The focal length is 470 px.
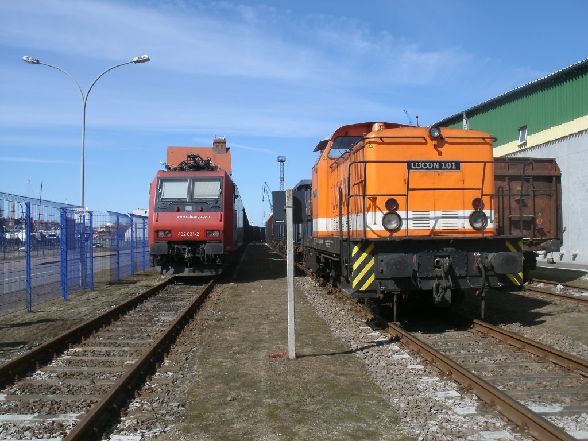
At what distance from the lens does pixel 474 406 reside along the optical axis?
167 inches

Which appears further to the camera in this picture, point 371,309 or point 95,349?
point 371,309

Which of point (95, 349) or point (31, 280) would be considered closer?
point (95, 349)

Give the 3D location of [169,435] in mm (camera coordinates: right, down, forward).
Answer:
(-1017, 1751, 3822)

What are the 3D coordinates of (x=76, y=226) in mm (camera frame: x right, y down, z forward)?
(-5693, 158, 12297)

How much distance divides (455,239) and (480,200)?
913 millimetres

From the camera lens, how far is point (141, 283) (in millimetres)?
14336

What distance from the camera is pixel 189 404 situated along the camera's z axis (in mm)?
4496

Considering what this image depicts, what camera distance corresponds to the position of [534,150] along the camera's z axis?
19.8m

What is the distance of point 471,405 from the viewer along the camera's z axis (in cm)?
429

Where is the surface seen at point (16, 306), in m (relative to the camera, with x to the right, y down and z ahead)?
(-5.61, 1.75, 9.51)

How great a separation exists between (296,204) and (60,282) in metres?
7.65

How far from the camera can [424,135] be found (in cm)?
736

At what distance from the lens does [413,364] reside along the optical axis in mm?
5562

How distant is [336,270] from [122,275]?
33.1 feet

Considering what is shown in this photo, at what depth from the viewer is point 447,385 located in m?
4.81

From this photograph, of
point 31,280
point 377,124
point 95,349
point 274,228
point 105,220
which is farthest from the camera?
point 274,228

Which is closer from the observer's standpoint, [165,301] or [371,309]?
[371,309]

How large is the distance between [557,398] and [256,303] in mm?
6943

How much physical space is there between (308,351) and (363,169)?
302 centimetres

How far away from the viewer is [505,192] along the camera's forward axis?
11.8 meters

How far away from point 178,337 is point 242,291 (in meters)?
5.41

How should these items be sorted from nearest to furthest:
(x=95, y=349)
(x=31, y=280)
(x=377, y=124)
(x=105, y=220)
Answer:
(x=95, y=349) → (x=377, y=124) → (x=31, y=280) → (x=105, y=220)
